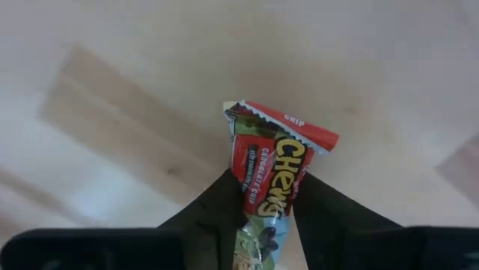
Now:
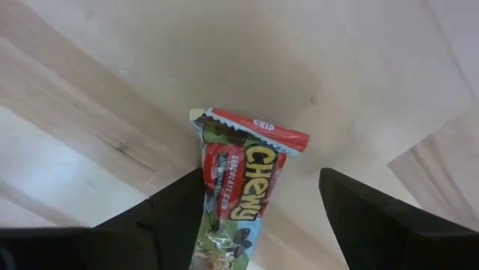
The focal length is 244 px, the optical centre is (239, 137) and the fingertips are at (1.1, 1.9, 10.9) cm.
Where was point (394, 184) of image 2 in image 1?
[441, 186]
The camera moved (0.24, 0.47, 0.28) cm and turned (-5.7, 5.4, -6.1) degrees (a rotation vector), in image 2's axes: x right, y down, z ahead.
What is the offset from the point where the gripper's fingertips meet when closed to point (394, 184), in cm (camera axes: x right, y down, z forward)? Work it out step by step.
Same point in image 1: (441, 186)
Lens distortion: small
Without the rotation = (441, 186) rotated by (5.7, -5.4, 6.1) degrees = (397, 177)
Disparity in y = 177 - 184 = -7 px, too small to triangulate
Depth: about 12.1 cm
Right of the camera = (x - centre x) * depth / focal length = (394 - 239) * 12.1 / 244 = 7.7 cm
Down from the camera = (y - centre y) * depth / focal length = (184 - 137) * 12.1 / 244 = 2.3 cm
From the fingertips = (right, down, depth) - fingertips = (7.7, 2.3, 12.1) - (1.1, 1.9, 10.9) = (6.6, 0.4, 1.2) cm
Between the fingers? no
